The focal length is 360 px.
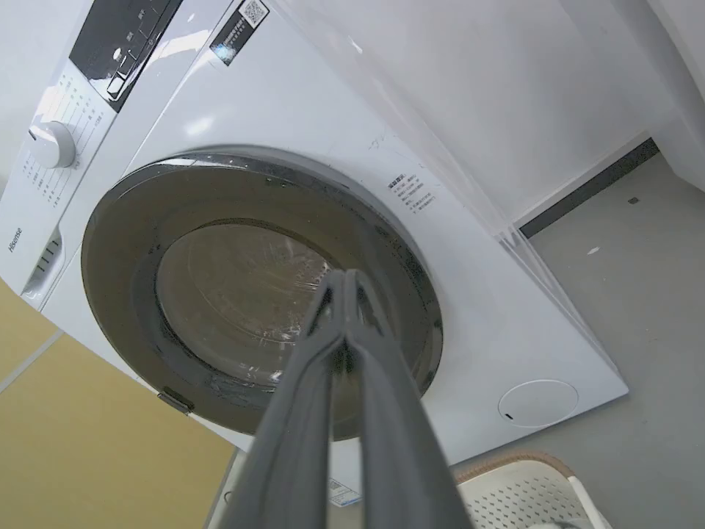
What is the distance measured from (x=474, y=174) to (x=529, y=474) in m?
0.63

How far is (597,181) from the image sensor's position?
84.7 centimetres

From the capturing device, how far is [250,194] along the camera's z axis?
0.37 metres

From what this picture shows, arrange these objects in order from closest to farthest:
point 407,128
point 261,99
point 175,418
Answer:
point 261,99 < point 407,128 < point 175,418

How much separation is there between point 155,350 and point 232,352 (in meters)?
0.12

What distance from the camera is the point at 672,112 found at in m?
0.54

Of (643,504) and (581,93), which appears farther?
(581,93)

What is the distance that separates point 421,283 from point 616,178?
73.3 centimetres

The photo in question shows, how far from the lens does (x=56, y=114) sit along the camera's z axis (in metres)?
0.41

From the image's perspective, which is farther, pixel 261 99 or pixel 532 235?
pixel 532 235

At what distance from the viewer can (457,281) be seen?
44.5 centimetres

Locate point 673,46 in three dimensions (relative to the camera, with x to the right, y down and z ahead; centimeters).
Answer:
(41.1, -27.9, 45.3)

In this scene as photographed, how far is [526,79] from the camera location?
0.75 meters

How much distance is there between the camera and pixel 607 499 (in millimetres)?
477

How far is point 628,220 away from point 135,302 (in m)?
0.93

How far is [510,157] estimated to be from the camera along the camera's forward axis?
2.750 ft

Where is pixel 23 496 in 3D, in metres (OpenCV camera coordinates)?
(-0.794, 0.561, 0.806)

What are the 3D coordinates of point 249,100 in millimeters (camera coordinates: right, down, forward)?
(-104, -166, 359)

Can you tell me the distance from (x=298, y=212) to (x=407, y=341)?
20.4cm

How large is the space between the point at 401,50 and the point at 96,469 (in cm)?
129.8

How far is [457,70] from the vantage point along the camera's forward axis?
758 millimetres

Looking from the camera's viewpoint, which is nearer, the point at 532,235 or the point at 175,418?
the point at 532,235

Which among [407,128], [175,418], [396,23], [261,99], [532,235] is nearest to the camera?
[261,99]
